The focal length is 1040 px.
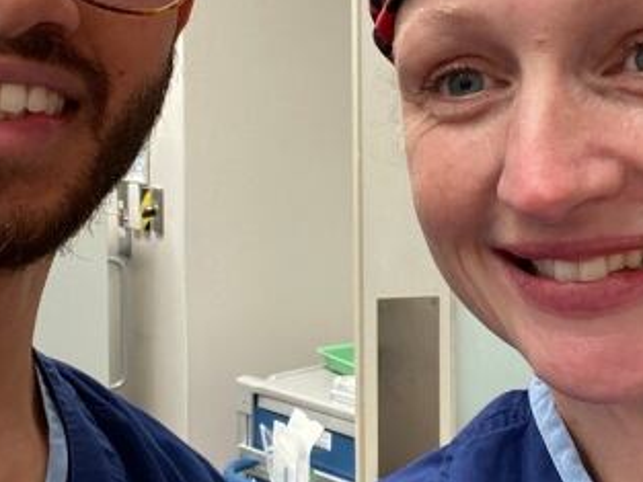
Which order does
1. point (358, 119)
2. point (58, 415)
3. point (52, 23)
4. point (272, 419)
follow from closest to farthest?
1. point (52, 23)
2. point (58, 415)
3. point (358, 119)
4. point (272, 419)

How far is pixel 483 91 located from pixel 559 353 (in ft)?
0.63

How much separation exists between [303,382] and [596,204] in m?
2.12

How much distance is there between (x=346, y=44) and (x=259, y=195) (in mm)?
517

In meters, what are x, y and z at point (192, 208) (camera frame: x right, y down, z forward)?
(-0.35, -0.09, 2.81)

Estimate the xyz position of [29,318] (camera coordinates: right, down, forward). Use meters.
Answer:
(-0.30, 0.08, 1.08)

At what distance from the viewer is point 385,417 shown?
2144 millimetres

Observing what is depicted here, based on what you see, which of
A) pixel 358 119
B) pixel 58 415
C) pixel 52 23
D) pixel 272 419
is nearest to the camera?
pixel 52 23

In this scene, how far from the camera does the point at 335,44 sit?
2.97 meters

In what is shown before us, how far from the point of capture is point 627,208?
70cm

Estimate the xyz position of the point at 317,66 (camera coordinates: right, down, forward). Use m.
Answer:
(-0.01, -0.50, 2.95)

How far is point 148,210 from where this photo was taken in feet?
9.86

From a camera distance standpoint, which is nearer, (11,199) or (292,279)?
(11,199)

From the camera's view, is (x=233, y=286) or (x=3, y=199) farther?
(x=233, y=286)

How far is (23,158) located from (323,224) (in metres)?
2.09

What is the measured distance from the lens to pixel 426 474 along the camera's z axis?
880mm

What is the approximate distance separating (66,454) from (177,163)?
5.85 ft

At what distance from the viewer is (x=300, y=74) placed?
2926 mm

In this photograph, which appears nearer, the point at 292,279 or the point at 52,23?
the point at 52,23

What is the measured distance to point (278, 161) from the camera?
2.92m

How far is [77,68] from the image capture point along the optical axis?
0.95 m

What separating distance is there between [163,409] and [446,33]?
252 centimetres

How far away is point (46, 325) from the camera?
12.1 feet
